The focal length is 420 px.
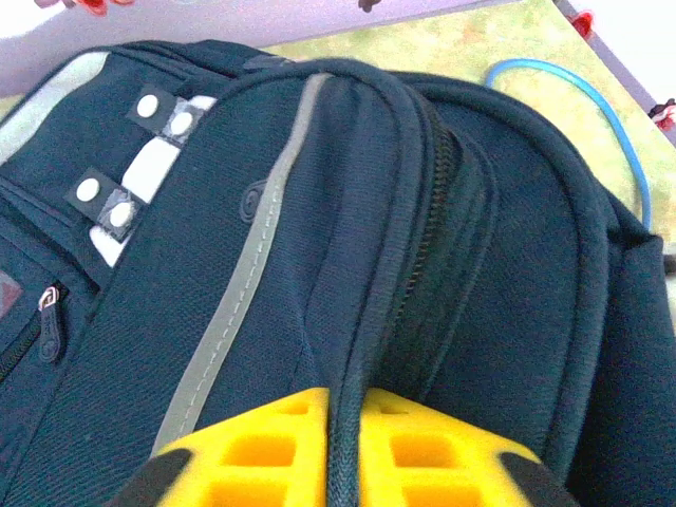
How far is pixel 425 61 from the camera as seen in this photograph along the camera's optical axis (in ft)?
1.568

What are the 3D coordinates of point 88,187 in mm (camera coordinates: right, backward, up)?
(-158, -260, 42)

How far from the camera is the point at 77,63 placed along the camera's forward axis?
1.001ft

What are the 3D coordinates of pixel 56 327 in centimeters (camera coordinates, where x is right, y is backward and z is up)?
(-15.6, -22.7, -4.1)

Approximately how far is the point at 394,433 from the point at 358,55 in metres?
0.465

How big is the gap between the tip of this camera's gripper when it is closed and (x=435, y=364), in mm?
22

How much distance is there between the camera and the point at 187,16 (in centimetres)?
38.6

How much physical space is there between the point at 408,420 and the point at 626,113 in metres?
0.600

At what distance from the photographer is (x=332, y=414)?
0.248 feet

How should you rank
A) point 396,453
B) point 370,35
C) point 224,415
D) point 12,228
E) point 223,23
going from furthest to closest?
point 370,35 > point 223,23 > point 12,228 > point 224,415 > point 396,453

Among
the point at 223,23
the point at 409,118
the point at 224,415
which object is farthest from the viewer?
the point at 223,23

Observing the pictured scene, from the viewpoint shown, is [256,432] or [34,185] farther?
[34,185]

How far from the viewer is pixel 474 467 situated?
0.200 ft

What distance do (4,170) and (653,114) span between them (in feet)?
2.379

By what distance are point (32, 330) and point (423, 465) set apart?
24.7 cm

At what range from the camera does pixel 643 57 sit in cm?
55.2

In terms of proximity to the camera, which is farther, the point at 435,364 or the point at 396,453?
the point at 435,364

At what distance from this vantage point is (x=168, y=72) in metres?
0.294

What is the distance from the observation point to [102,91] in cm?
29.5

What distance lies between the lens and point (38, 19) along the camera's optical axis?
33.0 centimetres

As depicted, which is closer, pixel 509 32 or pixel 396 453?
pixel 396 453

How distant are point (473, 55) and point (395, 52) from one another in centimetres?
10.3

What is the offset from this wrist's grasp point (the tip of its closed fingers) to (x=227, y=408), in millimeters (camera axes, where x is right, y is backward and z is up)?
(-33, -22, -14)

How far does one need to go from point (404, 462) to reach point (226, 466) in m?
0.026

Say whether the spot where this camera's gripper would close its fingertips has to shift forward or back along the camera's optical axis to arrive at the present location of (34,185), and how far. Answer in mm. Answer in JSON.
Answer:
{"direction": "forward", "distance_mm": 172}

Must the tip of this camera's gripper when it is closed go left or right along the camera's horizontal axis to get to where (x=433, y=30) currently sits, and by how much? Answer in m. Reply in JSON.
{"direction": "right", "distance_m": 0.116}

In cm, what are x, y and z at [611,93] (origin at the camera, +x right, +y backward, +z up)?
(34.9, -52.5, 20.4)
